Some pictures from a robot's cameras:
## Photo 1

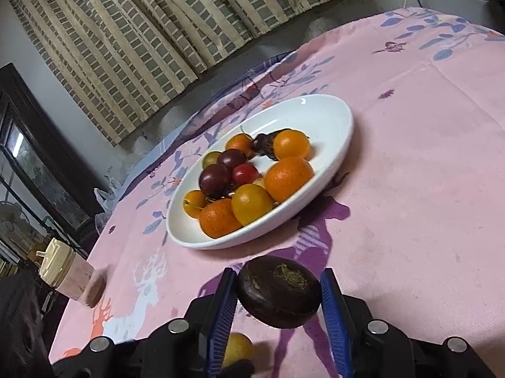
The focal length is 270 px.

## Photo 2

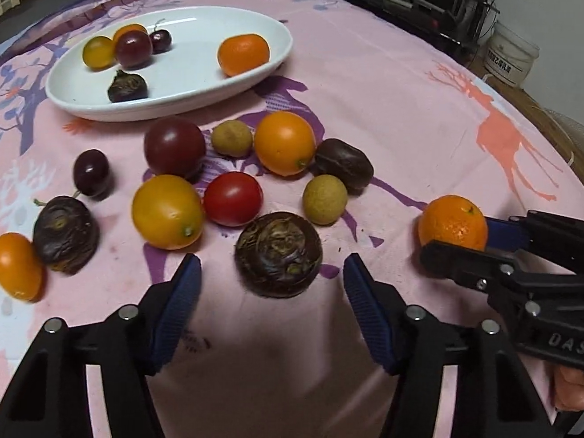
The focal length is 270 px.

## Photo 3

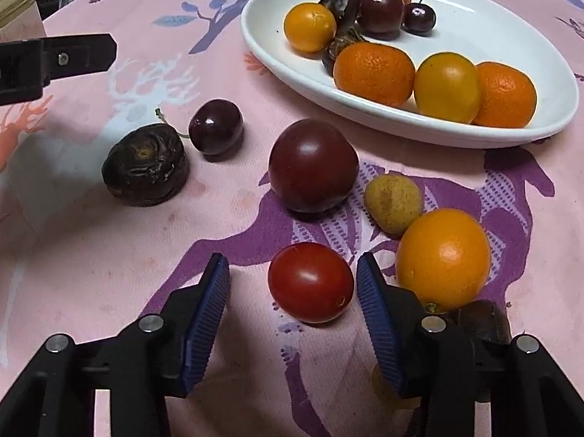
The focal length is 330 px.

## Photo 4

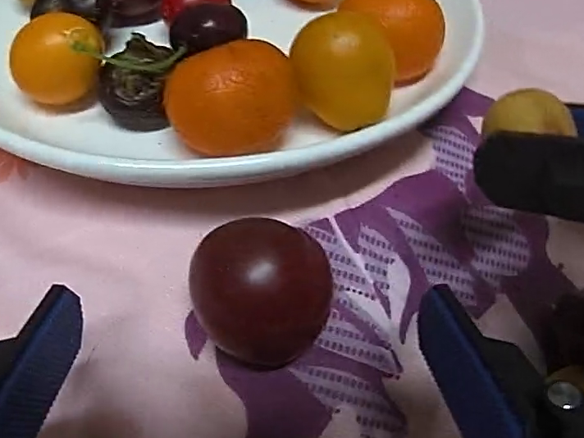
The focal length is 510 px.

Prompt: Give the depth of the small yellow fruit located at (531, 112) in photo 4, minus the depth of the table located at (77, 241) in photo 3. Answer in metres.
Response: -0.031m

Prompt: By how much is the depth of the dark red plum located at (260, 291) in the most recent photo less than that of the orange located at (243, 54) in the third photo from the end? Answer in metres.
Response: 0.085m

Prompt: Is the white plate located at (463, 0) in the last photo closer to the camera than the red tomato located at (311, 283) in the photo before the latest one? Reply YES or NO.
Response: NO

